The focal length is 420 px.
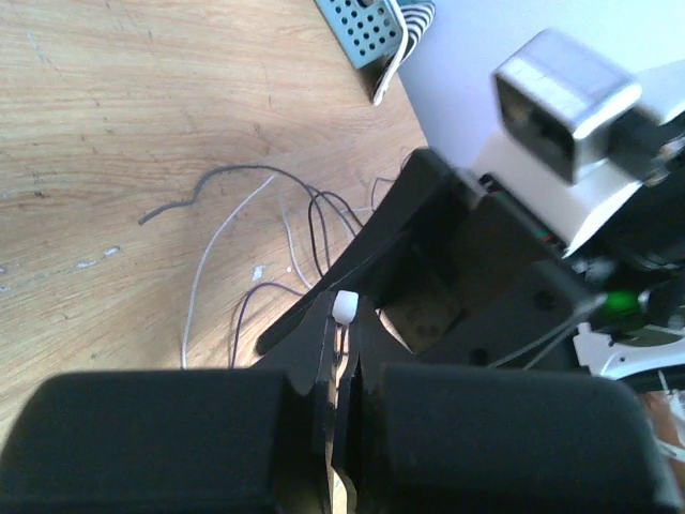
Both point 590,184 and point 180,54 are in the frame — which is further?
point 180,54

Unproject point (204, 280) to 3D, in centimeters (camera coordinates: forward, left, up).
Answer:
(26.5, 8.8, -1.4)

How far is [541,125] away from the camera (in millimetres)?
141

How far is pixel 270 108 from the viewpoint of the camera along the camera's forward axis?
1.238ft

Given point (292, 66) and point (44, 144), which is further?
point (292, 66)

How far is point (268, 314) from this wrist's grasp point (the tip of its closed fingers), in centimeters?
16.1

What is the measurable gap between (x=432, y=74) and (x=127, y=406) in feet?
2.688

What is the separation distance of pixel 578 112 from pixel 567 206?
1.65 inches

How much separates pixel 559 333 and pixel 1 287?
0.737 ft

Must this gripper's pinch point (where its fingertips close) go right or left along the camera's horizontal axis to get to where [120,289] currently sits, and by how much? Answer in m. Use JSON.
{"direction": "left", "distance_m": 0.111}

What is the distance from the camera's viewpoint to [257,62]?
1.257ft

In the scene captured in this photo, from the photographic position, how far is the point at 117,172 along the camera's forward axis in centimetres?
23.6

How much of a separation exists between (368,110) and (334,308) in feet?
1.601

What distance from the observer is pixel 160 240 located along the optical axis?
24.7 centimetres

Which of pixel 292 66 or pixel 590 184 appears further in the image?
pixel 292 66

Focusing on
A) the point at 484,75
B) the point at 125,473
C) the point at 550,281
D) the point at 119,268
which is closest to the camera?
the point at 125,473

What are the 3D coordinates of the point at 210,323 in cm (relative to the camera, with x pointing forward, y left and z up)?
(25.9, 8.2, -4.1)

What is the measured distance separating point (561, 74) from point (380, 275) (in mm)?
114

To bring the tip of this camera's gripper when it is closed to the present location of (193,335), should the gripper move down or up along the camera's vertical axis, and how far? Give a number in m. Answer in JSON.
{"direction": "down", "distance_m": 0.028}

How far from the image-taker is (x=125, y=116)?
0.826ft

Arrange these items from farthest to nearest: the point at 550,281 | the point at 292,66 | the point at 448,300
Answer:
the point at 292,66 > the point at 448,300 > the point at 550,281

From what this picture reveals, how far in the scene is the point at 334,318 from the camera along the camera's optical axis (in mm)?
116

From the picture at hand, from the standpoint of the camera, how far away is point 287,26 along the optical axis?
449 millimetres

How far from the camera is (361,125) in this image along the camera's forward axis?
528mm

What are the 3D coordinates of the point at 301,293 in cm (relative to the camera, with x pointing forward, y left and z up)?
(33.8, 3.4, -2.9)

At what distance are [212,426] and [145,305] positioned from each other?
0.721 feet

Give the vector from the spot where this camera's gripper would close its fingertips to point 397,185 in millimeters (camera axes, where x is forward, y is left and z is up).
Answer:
(44, -31, 51)
